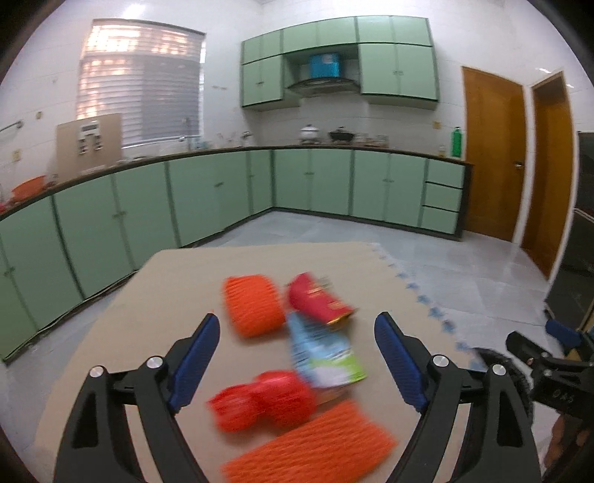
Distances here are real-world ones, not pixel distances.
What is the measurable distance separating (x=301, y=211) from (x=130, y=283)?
7.330 feet

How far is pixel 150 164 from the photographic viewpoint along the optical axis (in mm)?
1203

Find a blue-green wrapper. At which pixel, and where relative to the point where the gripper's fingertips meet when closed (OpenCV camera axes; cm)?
[323, 351], offset (2.7, 6.7, 8.8)

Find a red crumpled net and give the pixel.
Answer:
(264, 399)

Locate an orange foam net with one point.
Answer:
(253, 305)

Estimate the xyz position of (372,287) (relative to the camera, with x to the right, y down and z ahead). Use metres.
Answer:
(0.124, 0.058, 0.362)

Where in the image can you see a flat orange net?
(312,442)

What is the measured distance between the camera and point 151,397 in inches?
1.95

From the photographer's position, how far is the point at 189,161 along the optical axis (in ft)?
4.85

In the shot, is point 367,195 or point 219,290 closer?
point 219,290

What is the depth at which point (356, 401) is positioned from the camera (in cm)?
18.5

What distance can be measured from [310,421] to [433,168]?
2136 millimetres

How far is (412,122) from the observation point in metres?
1.97

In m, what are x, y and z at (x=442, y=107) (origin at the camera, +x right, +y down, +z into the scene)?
(1.589, -1.593, 1.725)

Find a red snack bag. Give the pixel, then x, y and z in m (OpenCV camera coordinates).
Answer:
[317, 303], at (0.022, 0.055, 0.244)

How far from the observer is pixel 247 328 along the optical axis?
0.26 m

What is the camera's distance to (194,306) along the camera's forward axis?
322 millimetres

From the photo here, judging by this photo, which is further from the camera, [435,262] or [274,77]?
[274,77]

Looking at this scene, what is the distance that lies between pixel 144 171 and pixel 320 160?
5.374 feet

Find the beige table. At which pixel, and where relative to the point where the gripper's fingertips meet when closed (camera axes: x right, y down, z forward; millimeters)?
(167, 297), offset (-220, 41, 205)

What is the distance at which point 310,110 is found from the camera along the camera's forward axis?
2435 millimetres

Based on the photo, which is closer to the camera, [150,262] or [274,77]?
[150,262]

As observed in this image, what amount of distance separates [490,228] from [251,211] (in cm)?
276.9
